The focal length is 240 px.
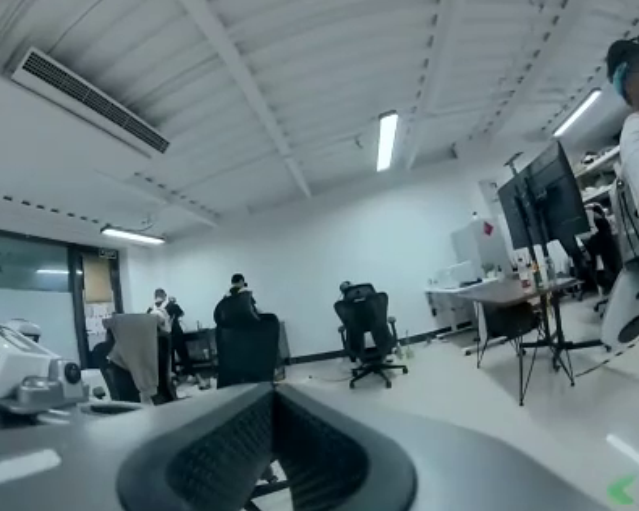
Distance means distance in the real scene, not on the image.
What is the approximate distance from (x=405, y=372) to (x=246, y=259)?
2976mm

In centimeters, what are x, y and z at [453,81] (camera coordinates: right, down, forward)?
(156.4, -191.8, 230.1)

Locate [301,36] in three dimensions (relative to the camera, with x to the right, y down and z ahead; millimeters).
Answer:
(-69, -1673, 1504)

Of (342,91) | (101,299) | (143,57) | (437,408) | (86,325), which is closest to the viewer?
(143,57)

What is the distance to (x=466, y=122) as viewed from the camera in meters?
3.16

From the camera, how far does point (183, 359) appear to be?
3417 millimetres

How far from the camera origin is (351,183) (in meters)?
4.02

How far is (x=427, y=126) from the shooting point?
2.92 metres

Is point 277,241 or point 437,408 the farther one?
point 277,241

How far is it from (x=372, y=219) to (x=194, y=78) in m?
3.07

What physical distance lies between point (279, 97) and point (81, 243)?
3893 mm

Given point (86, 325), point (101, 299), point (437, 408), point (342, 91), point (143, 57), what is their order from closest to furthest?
point (143, 57)
point (437, 408)
point (342, 91)
point (86, 325)
point (101, 299)

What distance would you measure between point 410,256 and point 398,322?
3.321 feet

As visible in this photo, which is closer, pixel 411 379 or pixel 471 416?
pixel 471 416

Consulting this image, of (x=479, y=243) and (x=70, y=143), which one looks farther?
(x=479, y=243)

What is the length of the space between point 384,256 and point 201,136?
2.99 meters

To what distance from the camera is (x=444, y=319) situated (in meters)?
3.50

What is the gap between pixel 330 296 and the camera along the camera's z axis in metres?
3.80

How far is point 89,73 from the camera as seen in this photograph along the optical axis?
104.8 cm

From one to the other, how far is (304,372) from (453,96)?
4099mm

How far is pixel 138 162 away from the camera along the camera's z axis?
5.993 ft

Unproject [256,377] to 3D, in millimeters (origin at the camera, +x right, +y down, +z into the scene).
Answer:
(-284, 580, 1043)

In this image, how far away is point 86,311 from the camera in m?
2.80
